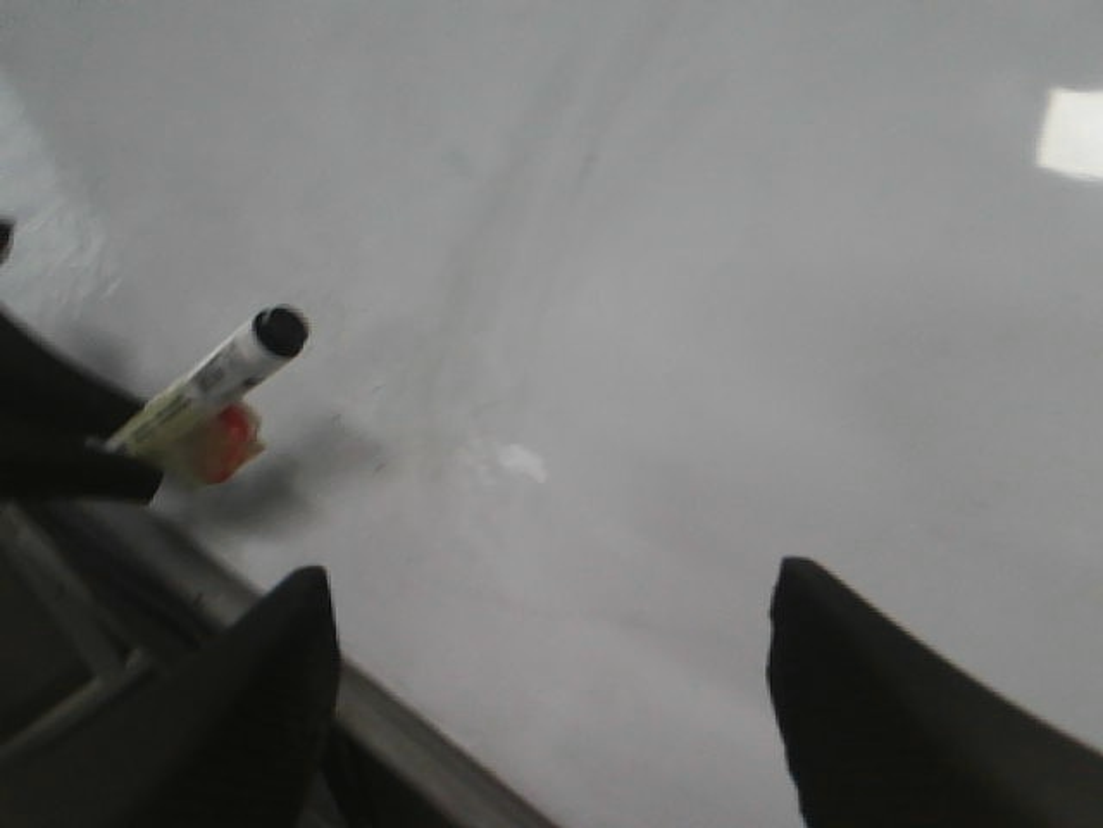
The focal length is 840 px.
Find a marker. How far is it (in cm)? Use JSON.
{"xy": [269, 340], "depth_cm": 25.3}
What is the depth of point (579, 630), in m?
0.262
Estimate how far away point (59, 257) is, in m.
0.418
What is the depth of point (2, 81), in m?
0.470
